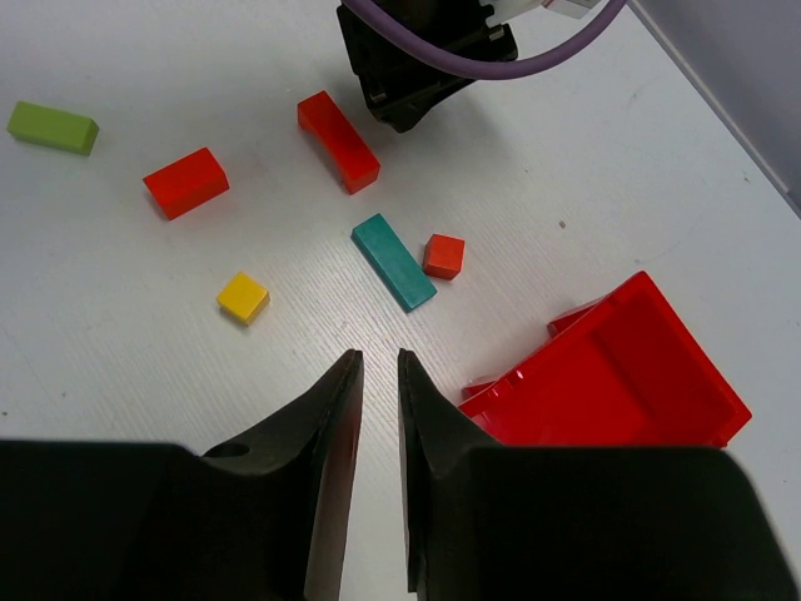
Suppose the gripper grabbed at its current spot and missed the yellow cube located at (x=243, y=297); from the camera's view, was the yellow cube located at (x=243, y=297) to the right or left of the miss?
Left
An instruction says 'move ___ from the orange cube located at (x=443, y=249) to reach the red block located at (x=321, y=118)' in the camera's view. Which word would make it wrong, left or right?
Right
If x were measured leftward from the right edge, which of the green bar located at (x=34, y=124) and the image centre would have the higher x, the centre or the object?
The object
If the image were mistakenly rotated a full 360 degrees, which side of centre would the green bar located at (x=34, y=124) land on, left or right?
Left
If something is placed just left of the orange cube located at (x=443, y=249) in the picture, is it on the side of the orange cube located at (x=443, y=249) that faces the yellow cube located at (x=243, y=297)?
Yes
